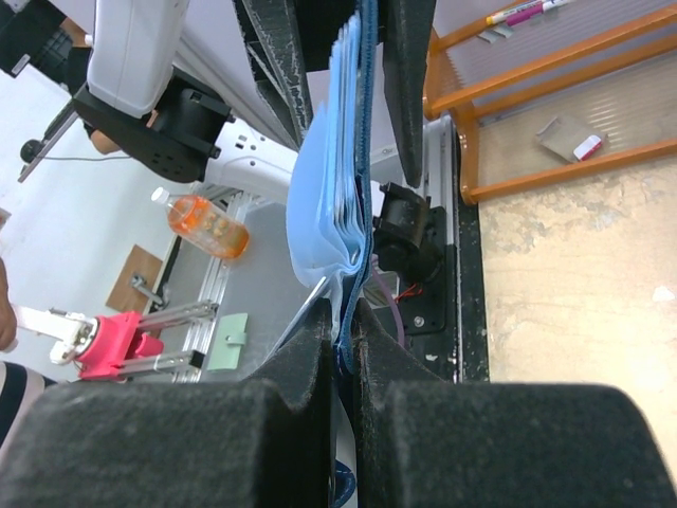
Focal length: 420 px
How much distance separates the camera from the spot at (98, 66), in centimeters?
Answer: The spot at (98, 66) sits about 33.6 cm away.
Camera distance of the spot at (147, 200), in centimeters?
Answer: It's roughly 284.9 cm from the lens.
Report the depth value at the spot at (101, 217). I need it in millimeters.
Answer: Its depth is about 2557 mm.
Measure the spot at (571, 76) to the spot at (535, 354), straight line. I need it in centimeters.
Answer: It's about 40.3 cm.
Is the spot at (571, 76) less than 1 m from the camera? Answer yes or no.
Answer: yes
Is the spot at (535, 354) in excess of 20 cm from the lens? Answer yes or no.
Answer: yes
